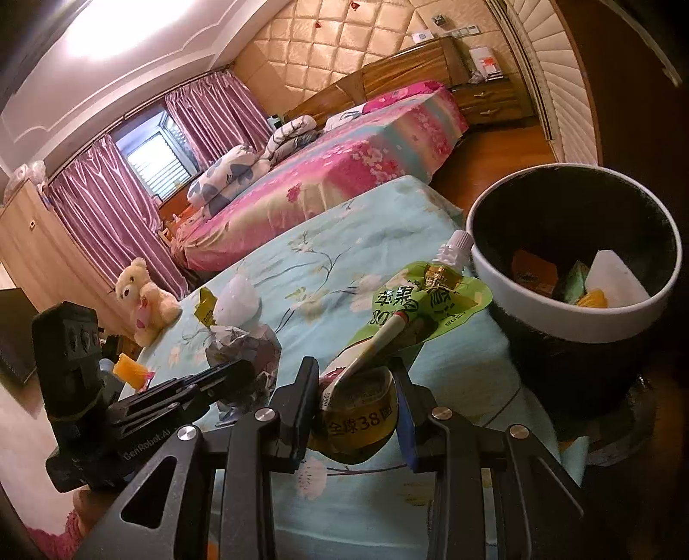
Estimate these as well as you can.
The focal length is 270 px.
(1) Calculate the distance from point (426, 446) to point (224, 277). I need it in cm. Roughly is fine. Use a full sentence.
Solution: The actual distance between point (426, 446) and point (224, 277) is close to 51 cm.
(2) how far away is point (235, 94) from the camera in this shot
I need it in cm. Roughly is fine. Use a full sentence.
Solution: The depth of point (235, 94) is 214 cm.
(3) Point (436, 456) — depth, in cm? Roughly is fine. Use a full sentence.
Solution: The camera sees point (436, 456) at a depth of 6 cm.
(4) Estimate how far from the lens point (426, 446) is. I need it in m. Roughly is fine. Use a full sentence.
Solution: Measured from the camera, point (426, 446) is 0.07 m away.
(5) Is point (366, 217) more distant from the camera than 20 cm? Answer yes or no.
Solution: Yes.
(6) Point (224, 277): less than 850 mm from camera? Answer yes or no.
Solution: Yes.
